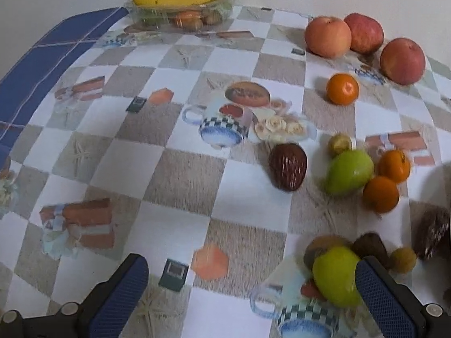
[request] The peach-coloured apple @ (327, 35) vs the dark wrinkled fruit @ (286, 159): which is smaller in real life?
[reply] The dark wrinkled fruit
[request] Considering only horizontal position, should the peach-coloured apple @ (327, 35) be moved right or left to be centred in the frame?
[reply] Left
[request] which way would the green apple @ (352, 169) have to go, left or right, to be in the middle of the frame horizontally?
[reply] Left
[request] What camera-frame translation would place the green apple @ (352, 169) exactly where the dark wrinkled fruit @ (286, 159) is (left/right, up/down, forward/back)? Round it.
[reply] 6 cm to the left / 1 cm up / 1 cm forward
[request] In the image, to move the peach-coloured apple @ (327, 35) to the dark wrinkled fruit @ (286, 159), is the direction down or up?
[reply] Down
